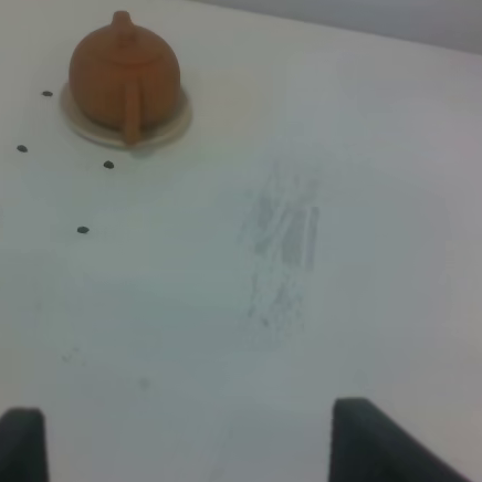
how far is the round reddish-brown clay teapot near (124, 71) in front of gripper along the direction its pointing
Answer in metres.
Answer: 0.419
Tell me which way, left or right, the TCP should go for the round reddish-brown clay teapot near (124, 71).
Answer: left
